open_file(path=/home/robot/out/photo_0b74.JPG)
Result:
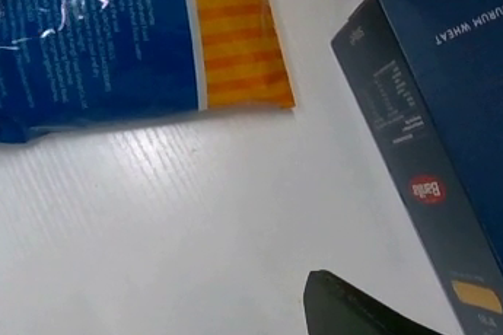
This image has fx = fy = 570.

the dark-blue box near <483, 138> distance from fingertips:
7.4 inches
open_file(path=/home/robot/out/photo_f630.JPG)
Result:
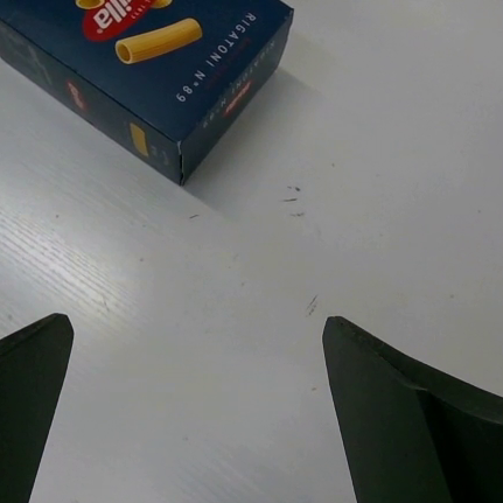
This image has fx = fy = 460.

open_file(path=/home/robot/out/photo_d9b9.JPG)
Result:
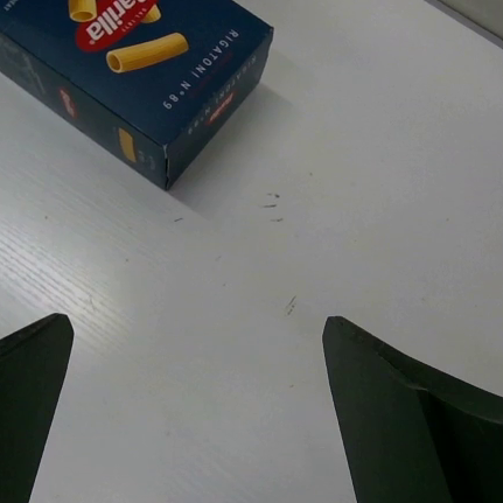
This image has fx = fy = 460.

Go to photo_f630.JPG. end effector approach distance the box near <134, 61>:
8.9 inches
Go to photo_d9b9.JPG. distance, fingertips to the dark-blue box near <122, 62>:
10.0 inches
